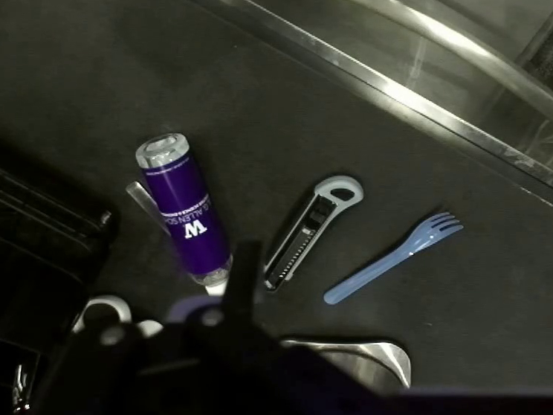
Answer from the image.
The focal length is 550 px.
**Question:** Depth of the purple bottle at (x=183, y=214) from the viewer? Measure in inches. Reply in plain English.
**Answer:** The range from the camera to the purple bottle at (x=183, y=214) is 21.4 inches.

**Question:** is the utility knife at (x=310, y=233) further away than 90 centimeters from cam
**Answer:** no

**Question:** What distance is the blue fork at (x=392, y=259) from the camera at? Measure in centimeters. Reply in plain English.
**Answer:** Looking through the camera, the blue fork at (x=392, y=259) is about 60.1 centimeters away.

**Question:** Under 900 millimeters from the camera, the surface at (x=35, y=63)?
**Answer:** yes

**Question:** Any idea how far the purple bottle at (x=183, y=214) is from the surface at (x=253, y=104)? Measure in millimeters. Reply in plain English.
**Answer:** From the purple bottle at (x=183, y=214) to the surface at (x=253, y=104) it is 129 millimeters.

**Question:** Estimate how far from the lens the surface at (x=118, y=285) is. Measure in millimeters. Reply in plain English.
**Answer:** The camera sees the surface at (x=118, y=285) at a depth of 691 millimeters.

